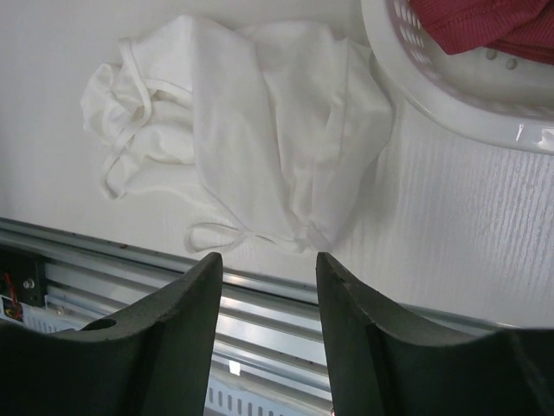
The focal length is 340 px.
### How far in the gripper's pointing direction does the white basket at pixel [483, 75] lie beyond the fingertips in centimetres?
The white basket at pixel [483, 75]: 10.6 centimetres.

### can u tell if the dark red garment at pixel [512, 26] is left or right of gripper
Right for the dark red garment at pixel [512, 26].

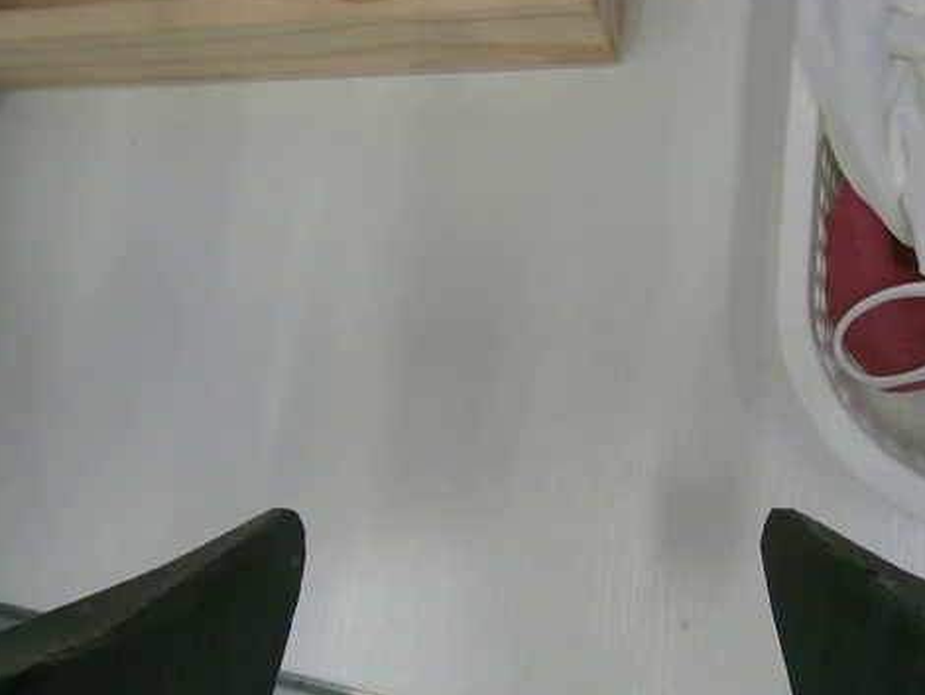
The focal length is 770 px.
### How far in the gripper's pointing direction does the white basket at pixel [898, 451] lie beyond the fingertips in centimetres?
The white basket at pixel [898, 451]: 6.8 centimetres.

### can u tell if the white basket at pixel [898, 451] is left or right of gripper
Right for the white basket at pixel [898, 451].

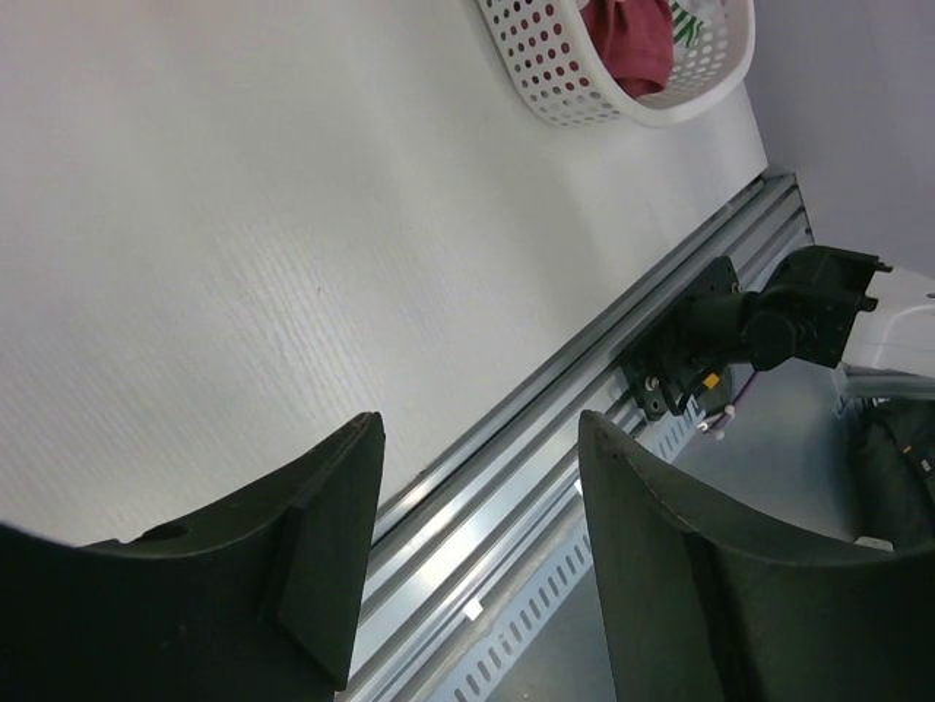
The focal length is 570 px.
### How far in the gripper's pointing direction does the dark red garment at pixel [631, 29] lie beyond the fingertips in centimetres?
The dark red garment at pixel [631, 29]: 35.1 centimetres.

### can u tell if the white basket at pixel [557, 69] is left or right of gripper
Right for the white basket at pixel [557, 69].

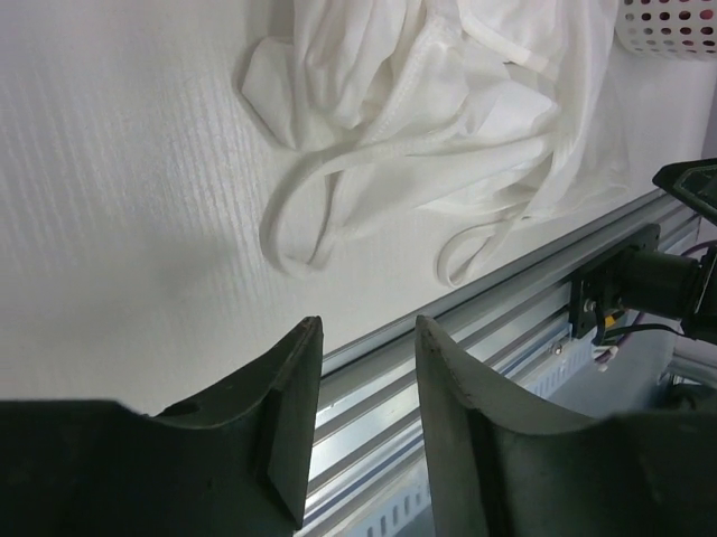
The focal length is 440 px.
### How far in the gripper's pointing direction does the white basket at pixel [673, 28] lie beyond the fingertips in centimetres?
The white basket at pixel [673, 28]: 23.8 centimetres.

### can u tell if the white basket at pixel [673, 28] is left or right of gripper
Right for the white basket at pixel [673, 28].

